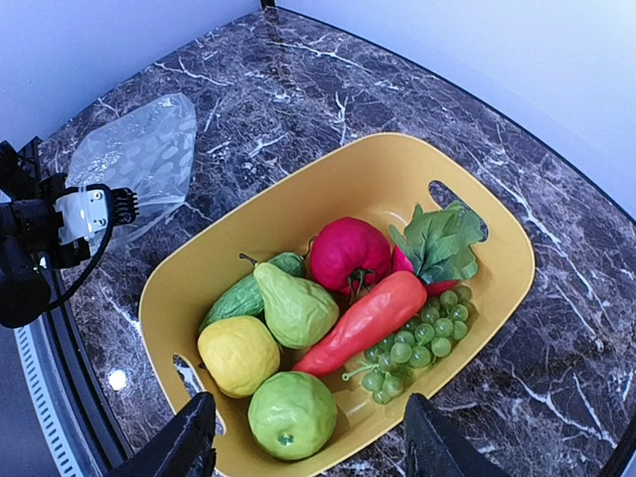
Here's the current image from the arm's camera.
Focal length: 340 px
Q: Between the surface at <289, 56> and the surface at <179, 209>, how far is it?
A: 39.1 cm.
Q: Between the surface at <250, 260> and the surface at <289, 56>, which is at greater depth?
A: The surface at <289, 56>.
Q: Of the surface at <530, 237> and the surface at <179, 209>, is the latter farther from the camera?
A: Yep.
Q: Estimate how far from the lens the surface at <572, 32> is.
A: 30.6 cm.
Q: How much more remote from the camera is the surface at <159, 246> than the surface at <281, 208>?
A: 10.7 cm.
